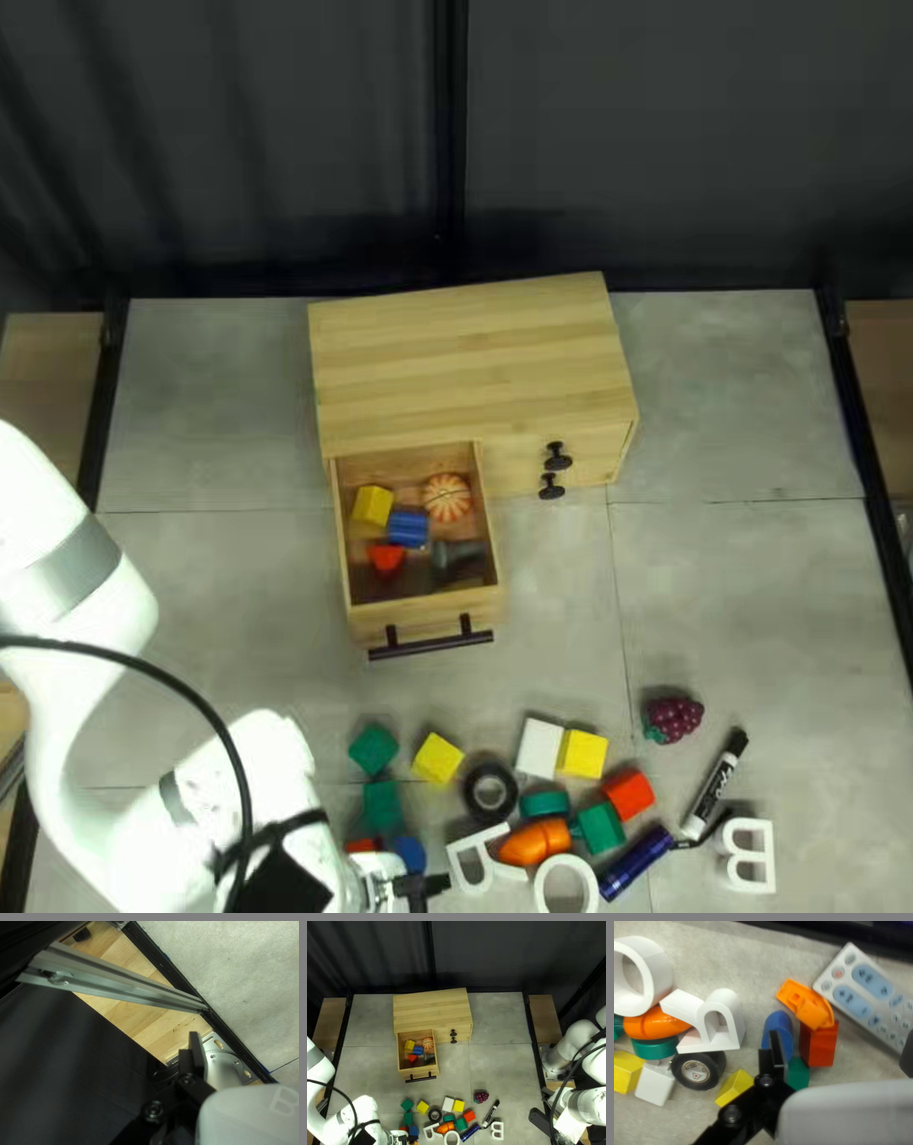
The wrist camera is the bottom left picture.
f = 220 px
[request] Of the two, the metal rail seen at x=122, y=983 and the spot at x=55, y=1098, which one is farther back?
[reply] spot at x=55, y=1098
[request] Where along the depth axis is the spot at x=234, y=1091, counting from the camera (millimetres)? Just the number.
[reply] 77
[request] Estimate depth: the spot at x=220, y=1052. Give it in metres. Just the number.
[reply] 0.448
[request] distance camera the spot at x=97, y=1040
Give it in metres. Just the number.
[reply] 0.485
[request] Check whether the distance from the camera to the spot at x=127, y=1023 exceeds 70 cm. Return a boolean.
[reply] False
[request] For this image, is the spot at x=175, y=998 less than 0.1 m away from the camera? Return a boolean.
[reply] False
